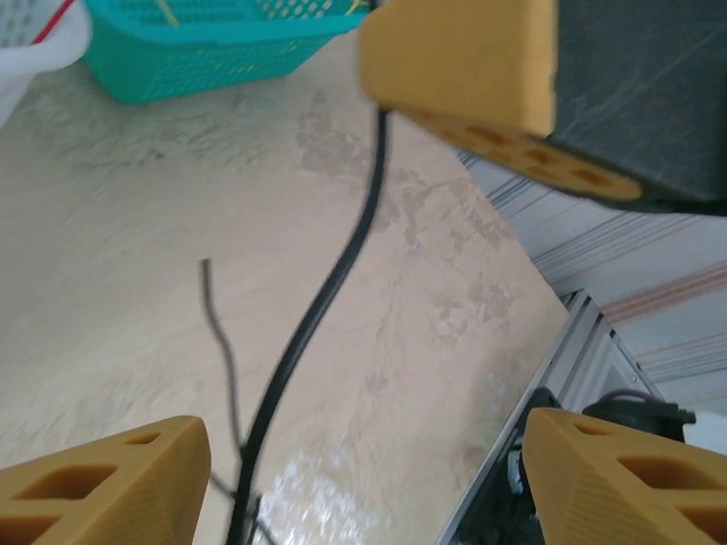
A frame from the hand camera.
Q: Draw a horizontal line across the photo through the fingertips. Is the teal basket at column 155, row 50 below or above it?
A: above
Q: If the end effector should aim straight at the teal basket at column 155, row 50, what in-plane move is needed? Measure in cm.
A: 12.8 centimetres left / 7.5 centimetres up
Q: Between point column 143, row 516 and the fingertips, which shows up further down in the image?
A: point column 143, row 516
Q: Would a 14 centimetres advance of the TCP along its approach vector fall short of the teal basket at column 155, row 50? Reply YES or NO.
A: YES
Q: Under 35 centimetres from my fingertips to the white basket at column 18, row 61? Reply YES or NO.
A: YES
